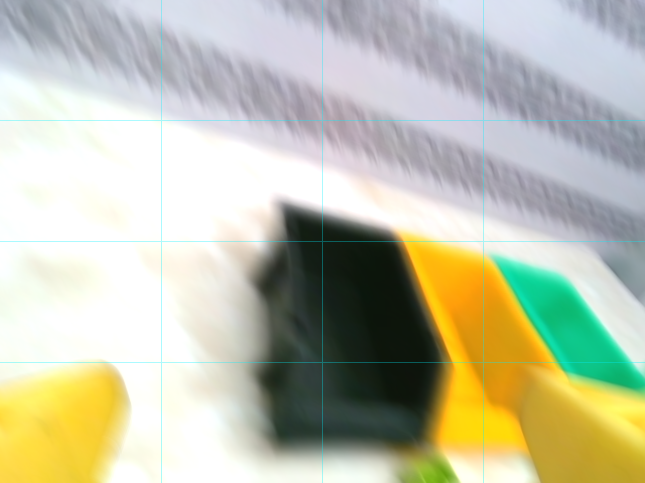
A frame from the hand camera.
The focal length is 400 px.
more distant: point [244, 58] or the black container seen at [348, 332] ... point [244, 58]
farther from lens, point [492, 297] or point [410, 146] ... point [410, 146]
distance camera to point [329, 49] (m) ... 0.468
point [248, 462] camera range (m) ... 0.254
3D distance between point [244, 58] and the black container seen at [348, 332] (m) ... 0.334
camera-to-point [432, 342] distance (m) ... 0.290
